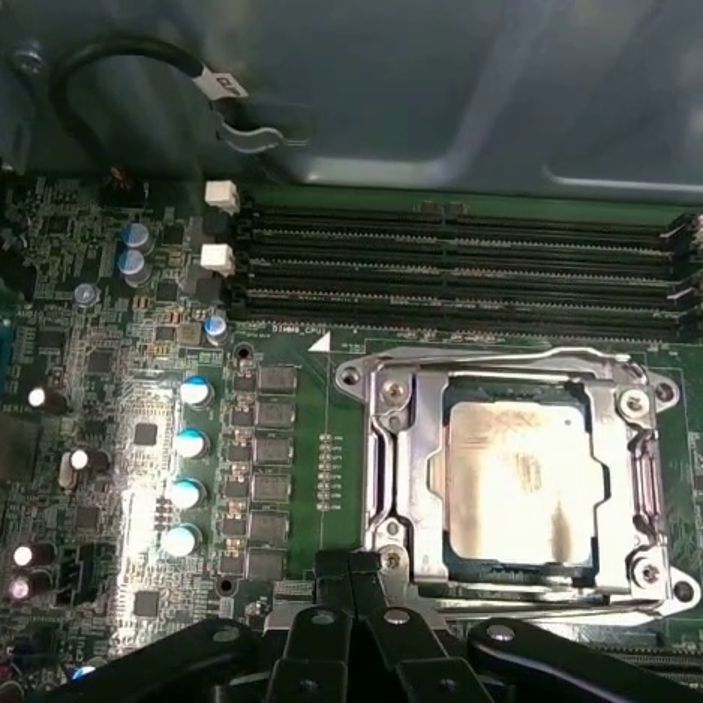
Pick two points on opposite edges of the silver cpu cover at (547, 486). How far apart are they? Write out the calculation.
Real span ≈ 8.2 cm
Edge pixels: (366, 486), (660, 486)
Span in pixels = 660 - 366 = 294 px
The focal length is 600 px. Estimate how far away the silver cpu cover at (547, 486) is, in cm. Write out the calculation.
Depth = focal length · real span / span in pixels = 600 · 8.2 / 294 = 16.7 cm
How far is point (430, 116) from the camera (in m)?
0.163
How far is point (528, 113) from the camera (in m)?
0.156
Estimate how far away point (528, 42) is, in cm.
13.3
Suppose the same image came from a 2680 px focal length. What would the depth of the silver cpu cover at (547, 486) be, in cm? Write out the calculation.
Depth = focal length · real span / span in pixels = 2680 · 8.2 / 294 = 74.7 cm
